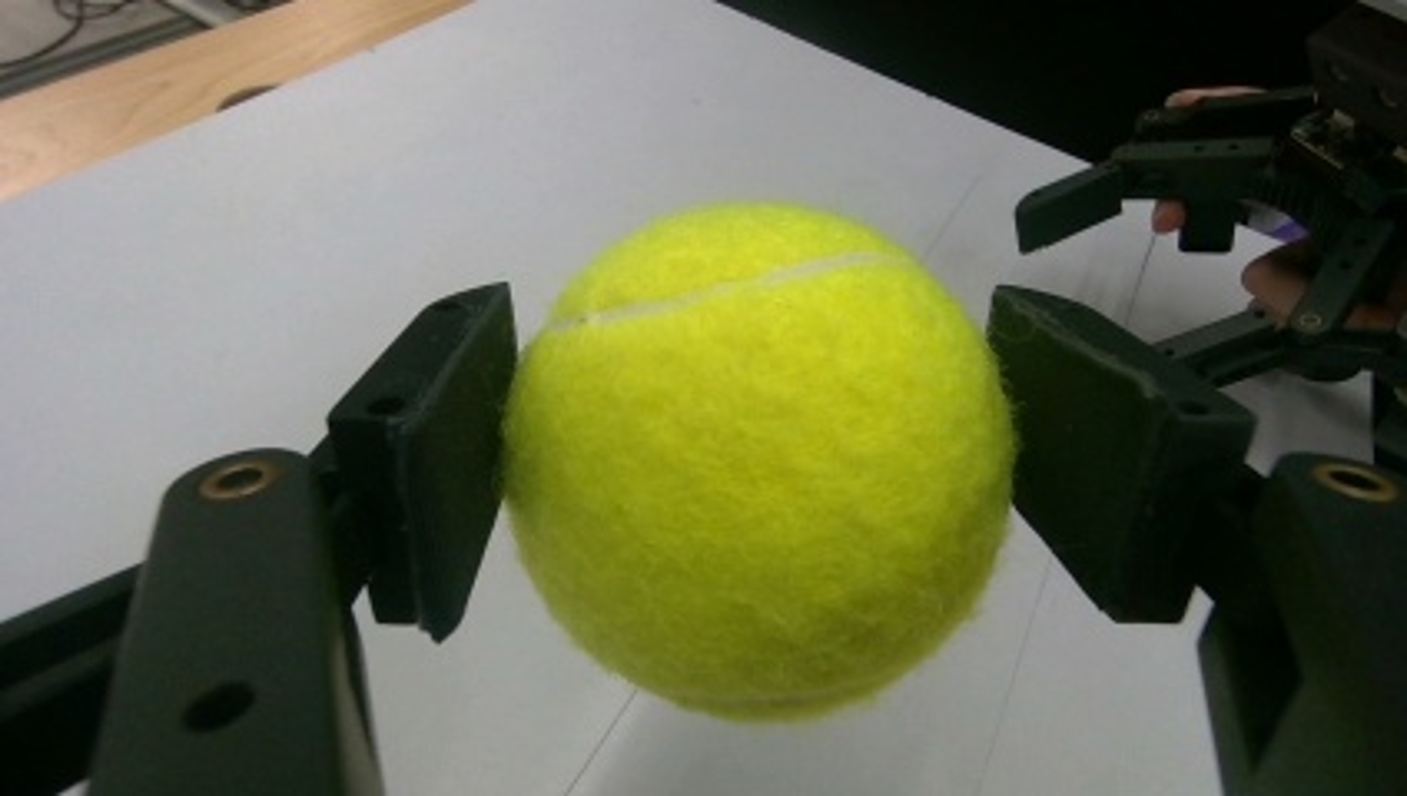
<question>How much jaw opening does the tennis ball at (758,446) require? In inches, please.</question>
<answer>Probably around 2.4 in.</answer>
